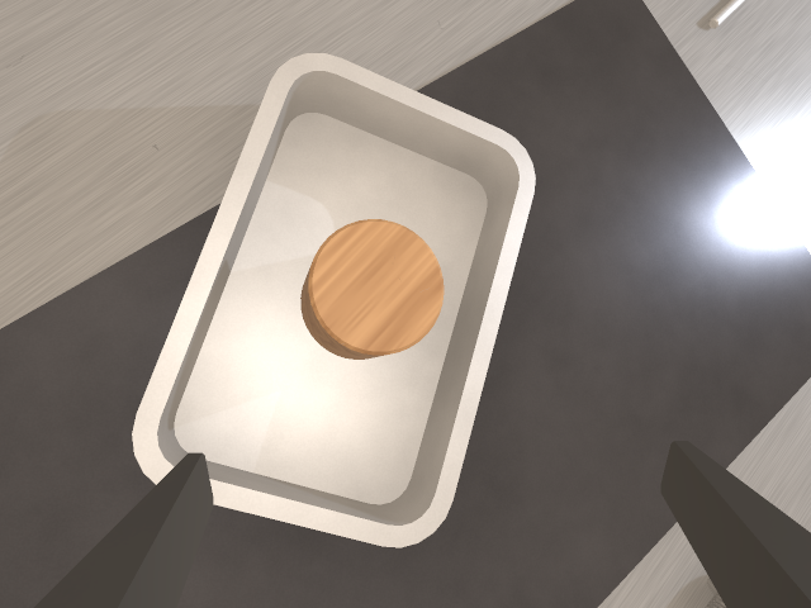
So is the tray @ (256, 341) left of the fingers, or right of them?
Relative to the gripper, the tray @ (256, 341) is on the left.
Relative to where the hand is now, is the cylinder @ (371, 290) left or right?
With the gripper as reference, the cylinder @ (371, 290) sits to the left.
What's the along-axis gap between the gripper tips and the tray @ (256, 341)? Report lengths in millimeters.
Moving straight along its axis, the tool tip reaches the level of the tray @ (256, 341) after 101 mm.
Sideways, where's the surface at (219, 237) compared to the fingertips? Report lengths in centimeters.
Seen from the wrist camera, the surface at (219, 237) is offset from the fingertips by 7.2 cm to the left.
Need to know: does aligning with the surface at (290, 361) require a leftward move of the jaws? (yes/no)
Yes
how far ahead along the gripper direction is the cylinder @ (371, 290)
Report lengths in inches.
The forward offset of the cylinder @ (371, 290) from the gripper's fingertips along the gripper's axis is 3.2 in.
